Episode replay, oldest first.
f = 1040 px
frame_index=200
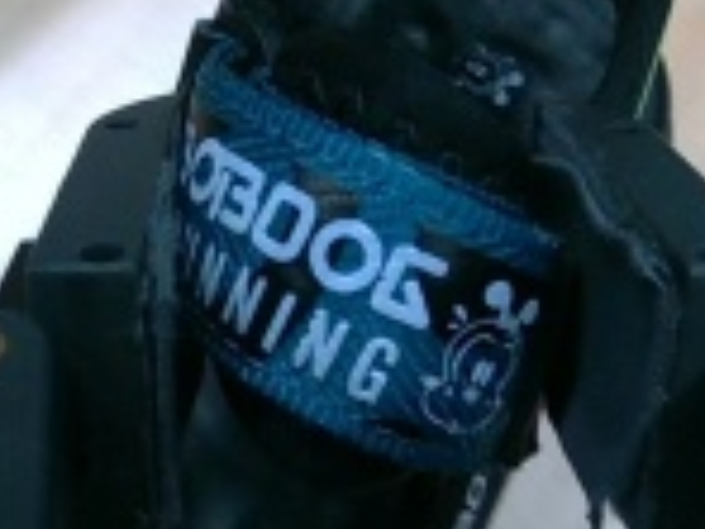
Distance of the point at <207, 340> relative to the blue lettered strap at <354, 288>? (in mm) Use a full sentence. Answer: The estimated distance from the point at <207, 340> to the blue lettered strap at <354, 288> is 15 mm.
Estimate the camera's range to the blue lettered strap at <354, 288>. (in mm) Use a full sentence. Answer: Judging by eye, the blue lettered strap at <354, 288> is 91 mm from the camera.
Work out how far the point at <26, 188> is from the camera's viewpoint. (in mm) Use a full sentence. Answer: Measured from the camera, the point at <26, 188> is 192 mm away.
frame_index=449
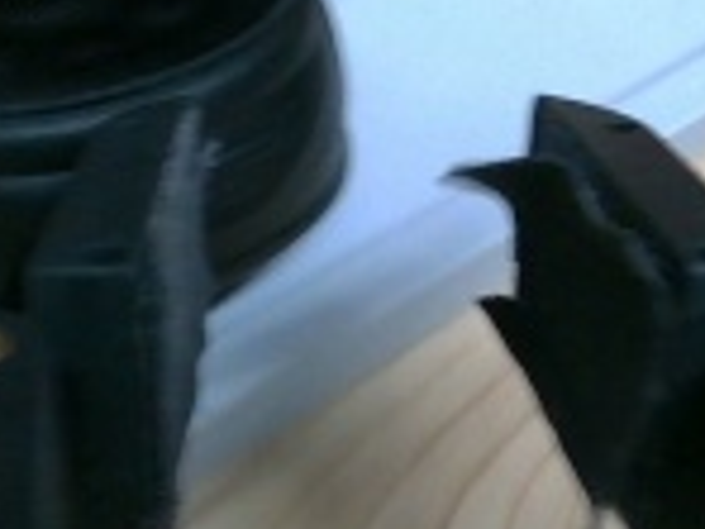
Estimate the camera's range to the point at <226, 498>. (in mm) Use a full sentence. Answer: The z-distance from the camera to the point at <226, 498> is 124 mm.
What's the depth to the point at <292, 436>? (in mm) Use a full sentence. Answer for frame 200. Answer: The range from the camera to the point at <292, 436> is 95 mm.
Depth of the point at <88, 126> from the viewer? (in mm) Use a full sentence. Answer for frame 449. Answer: The point at <88, 126> is at a depth of 95 mm.
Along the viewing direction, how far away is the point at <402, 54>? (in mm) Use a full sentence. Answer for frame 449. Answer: Looking through the camera, the point at <402, 54> is about 163 mm away.
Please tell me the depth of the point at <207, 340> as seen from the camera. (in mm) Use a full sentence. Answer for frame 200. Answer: The point at <207, 340> appears at a camera distance of 95 mm.
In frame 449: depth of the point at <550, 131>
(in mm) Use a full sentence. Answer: The depth of the point at <550, 131> is 105 mm.
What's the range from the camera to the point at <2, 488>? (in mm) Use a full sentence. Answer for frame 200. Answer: Seen from the camera, the point at <2, 488> lies at a depth of 61 mm.
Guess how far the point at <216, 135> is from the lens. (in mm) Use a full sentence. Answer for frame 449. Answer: From where the picture was taken, the point at <216, 135> is about 104 mm away.
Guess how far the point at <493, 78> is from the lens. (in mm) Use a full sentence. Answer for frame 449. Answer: The z-distance from the camera to the point at <493, 78> is 163 mm.
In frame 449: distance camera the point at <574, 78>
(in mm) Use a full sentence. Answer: The photo places the point at <574, 78> at a depth of 165 mm.
